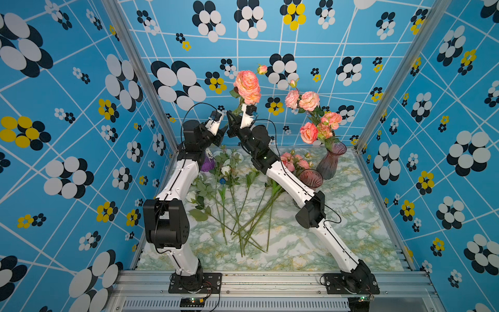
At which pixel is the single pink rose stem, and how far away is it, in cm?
(309, 132), 68.3 cm
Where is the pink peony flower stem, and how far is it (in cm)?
(307, 102), 74.9 cm
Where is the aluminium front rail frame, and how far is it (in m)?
(144, 291), 0.748 m
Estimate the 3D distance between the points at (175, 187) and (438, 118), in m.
0.964
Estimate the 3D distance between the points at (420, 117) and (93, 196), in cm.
128.9
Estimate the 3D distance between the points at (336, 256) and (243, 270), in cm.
37.2
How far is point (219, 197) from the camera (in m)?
1.000
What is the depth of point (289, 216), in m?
0.939
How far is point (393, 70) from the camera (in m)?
0.894
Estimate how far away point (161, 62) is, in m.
0.869
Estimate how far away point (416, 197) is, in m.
0.818
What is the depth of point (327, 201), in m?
0.987
